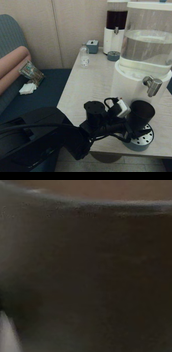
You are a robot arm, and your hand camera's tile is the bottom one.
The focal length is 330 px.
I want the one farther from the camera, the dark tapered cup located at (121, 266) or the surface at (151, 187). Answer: the surface at (151, 187)
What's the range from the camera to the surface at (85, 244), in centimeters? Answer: about 6.9 centimeters
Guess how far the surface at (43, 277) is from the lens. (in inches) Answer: about 3.2 inches
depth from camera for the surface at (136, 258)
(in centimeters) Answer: about 7.1 centimeters
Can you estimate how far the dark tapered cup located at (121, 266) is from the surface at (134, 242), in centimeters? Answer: about 0.7 centimeters
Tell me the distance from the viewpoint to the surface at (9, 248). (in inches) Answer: about 2.9 inches
